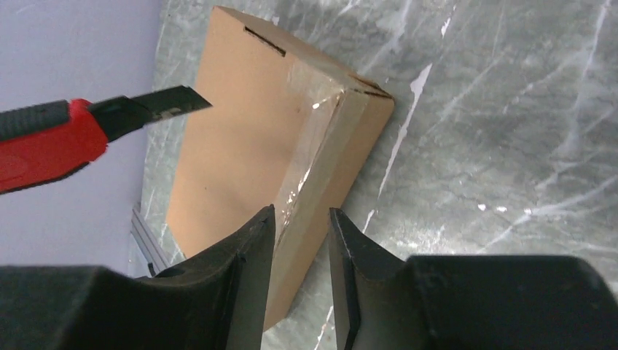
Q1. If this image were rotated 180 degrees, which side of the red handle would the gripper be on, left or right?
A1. left

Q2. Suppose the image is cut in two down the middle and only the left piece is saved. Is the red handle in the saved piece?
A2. yes

